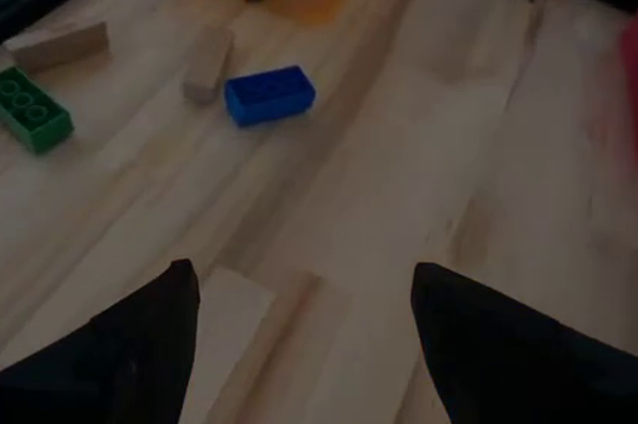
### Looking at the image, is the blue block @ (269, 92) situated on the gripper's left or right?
Going by the photo, left.

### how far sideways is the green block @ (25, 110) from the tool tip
17.7 cm left.

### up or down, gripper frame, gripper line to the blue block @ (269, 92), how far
Estimate: 1.2 cm up.

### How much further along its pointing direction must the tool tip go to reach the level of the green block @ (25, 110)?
It's 23.3 cm.

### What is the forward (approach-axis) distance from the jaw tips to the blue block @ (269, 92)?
27.3 cm.

